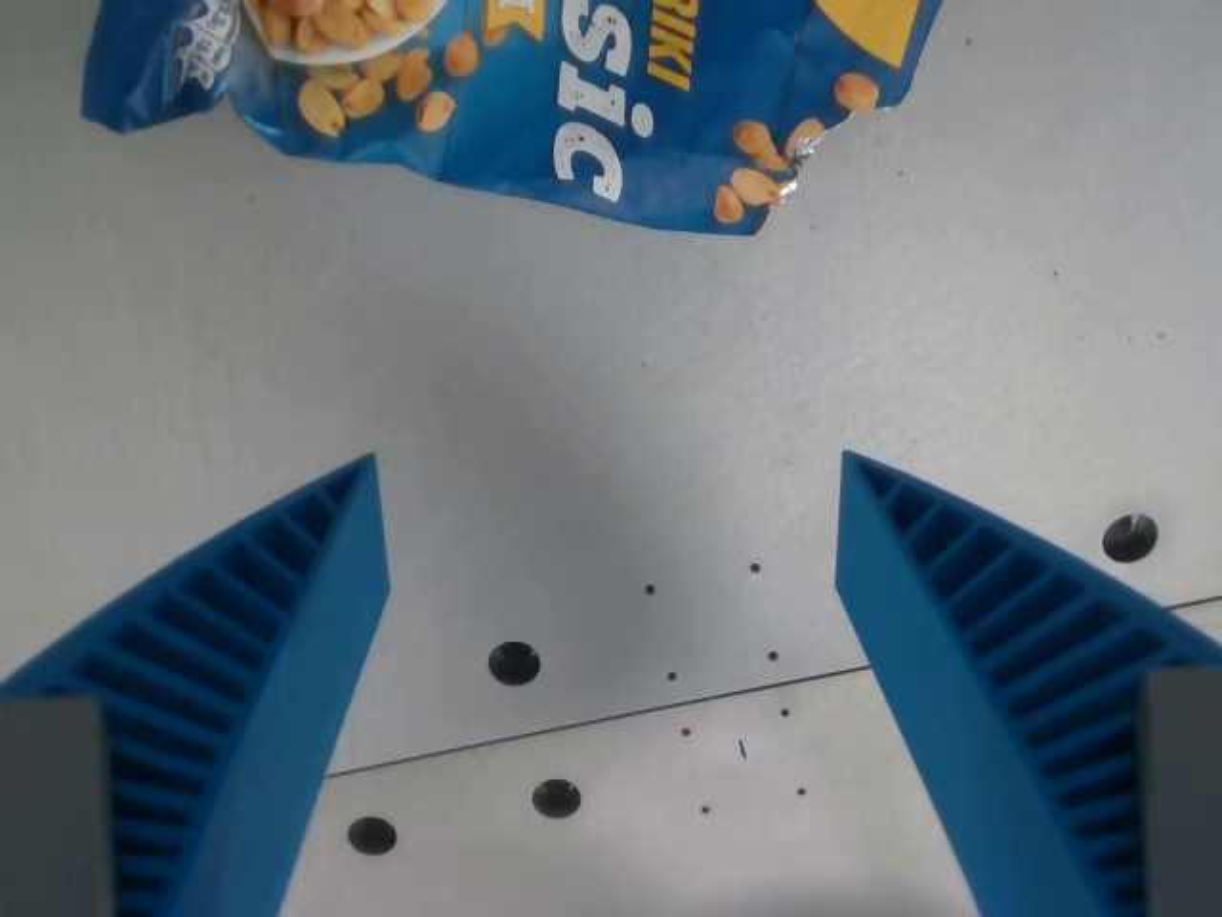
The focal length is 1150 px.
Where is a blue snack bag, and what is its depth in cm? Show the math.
Pixel: (516, 86)
Endpoints: (86, 117), (846, 117)
Size in pixels = 846 − 86 = 760 px
True size ≈ 18.9 cm
Depth = focal length × true size ÷ size in pixels = 1150 × 18.9 ÷ 760 = 28.6 cm
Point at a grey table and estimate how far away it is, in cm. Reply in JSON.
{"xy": [611, 383], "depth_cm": 35.6}
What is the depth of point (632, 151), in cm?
30.6
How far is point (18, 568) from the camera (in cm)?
37.9
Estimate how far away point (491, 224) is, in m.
0.34
